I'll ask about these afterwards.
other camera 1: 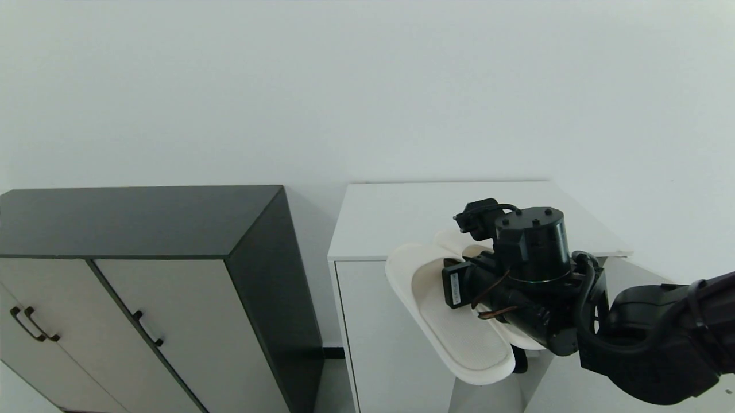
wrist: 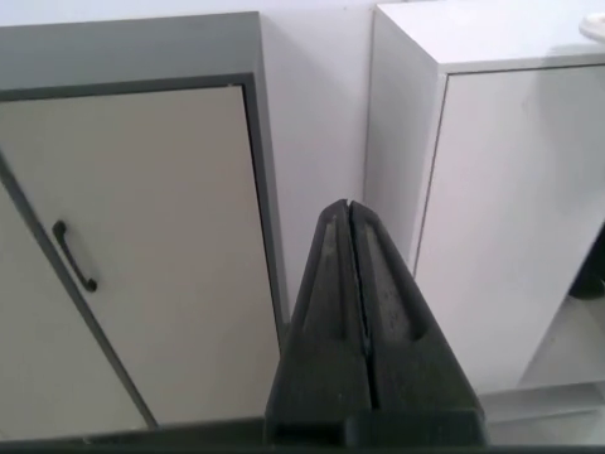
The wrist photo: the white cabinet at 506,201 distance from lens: 444 millimetres.
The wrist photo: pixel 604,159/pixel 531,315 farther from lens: Pixel 531,315.
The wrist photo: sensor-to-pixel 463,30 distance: 418 millimetres.
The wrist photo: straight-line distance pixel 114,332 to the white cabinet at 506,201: 503 millimetres.
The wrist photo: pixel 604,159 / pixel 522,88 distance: 141 millimetres.
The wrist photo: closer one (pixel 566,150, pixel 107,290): Pixel 566,150.
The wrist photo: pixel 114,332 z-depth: 531 millimetres.
